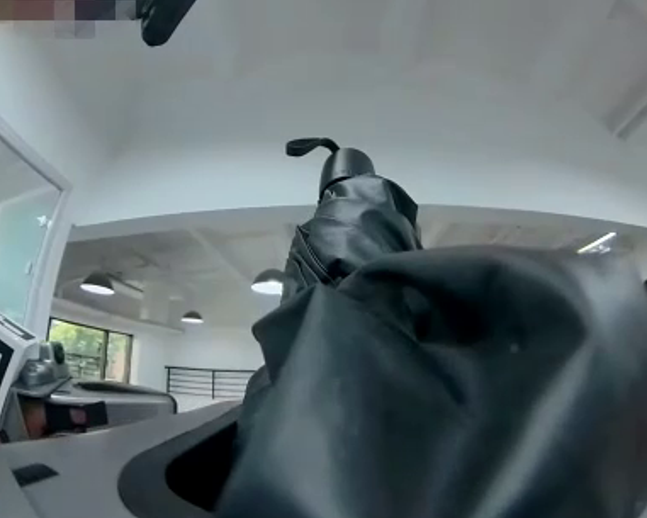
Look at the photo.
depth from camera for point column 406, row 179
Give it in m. 1.506 m
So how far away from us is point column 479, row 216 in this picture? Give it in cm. 152.4 cm
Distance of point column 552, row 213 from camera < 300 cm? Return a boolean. true
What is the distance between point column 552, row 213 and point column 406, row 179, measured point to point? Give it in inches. 44.7 in
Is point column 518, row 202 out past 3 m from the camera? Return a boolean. false
